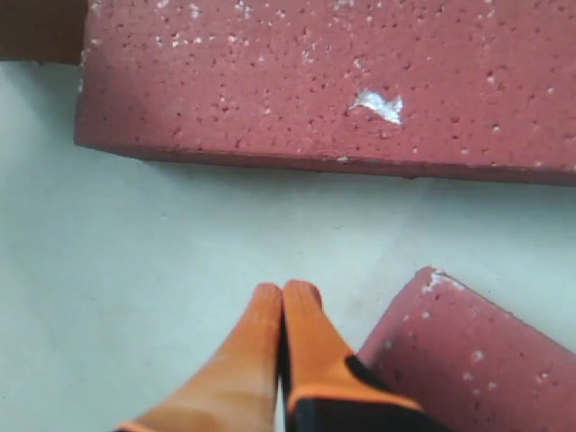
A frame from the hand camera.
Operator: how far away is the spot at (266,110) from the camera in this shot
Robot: roughly 16.0 centimeters
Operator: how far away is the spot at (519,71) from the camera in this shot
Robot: roughly 14.5 centimeters
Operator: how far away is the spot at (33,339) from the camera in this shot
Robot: roughly 23.0 centimeters
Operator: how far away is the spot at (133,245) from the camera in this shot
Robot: roughly 22.3 centimeters
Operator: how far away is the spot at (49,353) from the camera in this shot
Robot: roughly 22.8 centimeters
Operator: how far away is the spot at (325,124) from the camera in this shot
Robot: roughly 15.6 centimeters
